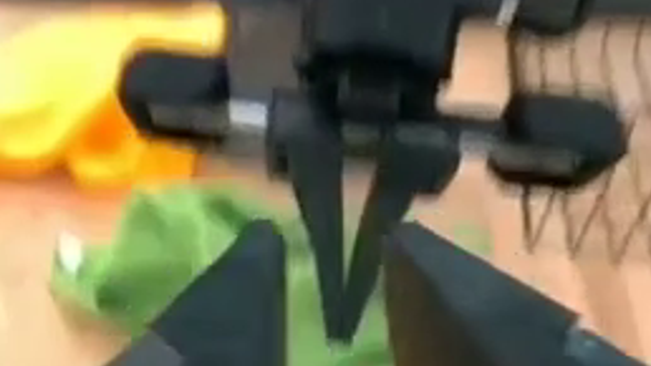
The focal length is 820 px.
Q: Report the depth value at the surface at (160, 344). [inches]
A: The camera is 2.8 inches from the surface at (160, 344).
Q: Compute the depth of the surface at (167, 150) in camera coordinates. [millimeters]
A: I'd estimate 530 millimeters.
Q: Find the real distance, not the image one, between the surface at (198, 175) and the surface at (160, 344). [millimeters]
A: Estimated: 482 millimeters.
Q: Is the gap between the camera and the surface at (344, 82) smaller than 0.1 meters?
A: nope
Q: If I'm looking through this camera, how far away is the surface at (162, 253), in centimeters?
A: 43.0 centimeters, roughly.
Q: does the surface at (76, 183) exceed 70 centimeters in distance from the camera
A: nope
